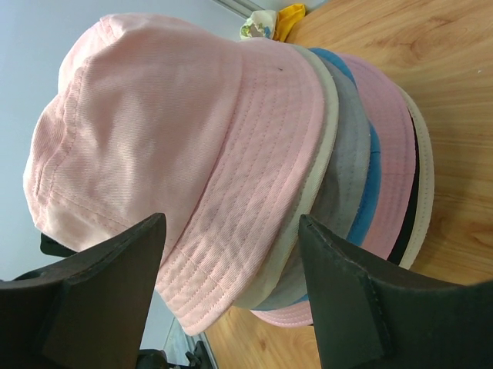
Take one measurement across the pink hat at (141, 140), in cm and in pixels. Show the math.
Actual size ≈ 12.8 cm
Opposite edges: (55, 97), (285, 213)
Apparent size = √((285 - 55)² + (213 - 97)²) = 258 px
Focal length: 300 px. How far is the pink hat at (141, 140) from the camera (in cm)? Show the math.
Distance from the camera = focal length × actual size / apparent size = 300 × 12.8 / 258 = 14.9 cm
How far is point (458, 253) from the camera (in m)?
0.24
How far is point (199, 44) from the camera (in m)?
0.17
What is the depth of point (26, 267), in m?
0.67
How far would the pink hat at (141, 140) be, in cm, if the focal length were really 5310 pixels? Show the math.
Distance from the camera = focal length × actual size / apparent size = 5310 × 12.8 / 258 = 263.4 cm
